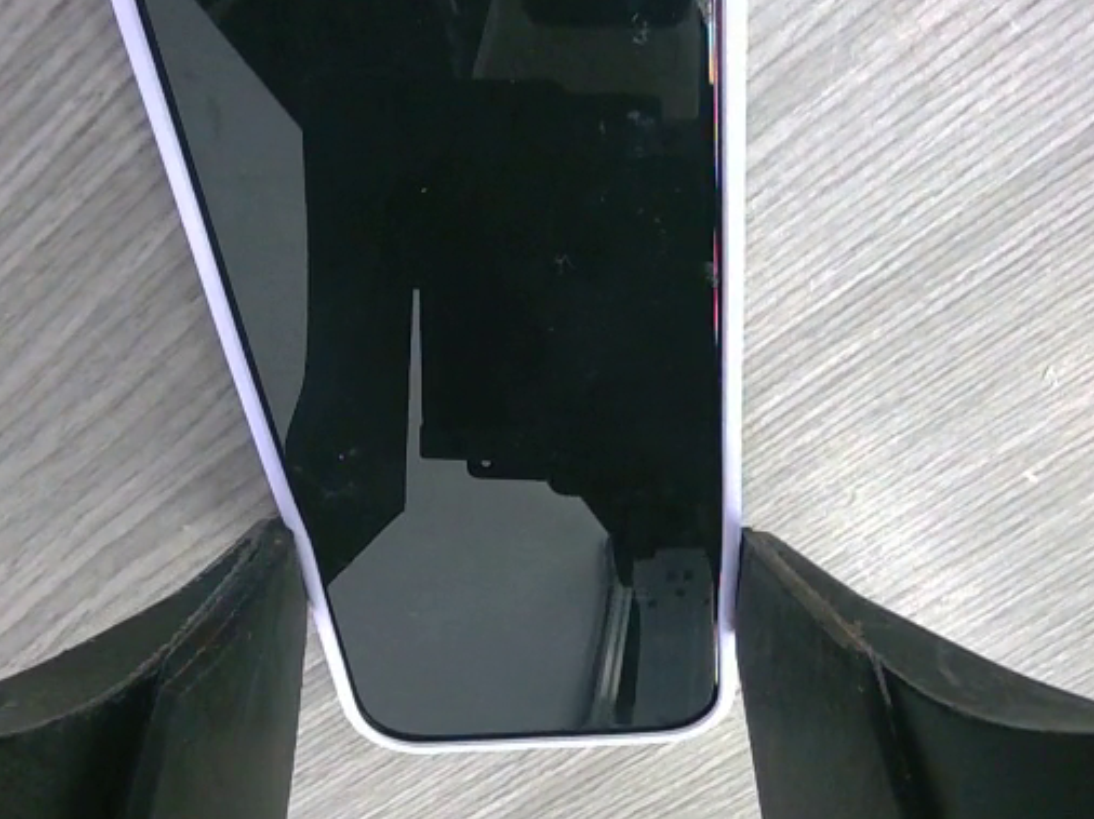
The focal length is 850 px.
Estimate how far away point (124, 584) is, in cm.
15.5
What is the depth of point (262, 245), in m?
0.118
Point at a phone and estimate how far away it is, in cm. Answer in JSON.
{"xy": [450, 137], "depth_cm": 11.3}
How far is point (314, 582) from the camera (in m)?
0.145
